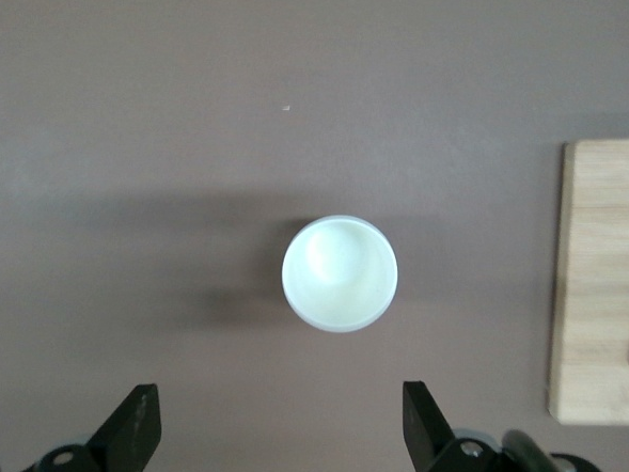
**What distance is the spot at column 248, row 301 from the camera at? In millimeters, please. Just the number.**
357

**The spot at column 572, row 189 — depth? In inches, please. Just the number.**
13.0

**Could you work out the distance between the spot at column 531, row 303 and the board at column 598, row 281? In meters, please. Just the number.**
0.054

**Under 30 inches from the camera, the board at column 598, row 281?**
Yep

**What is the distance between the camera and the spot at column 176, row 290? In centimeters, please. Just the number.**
35.7

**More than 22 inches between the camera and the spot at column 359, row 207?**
Nope

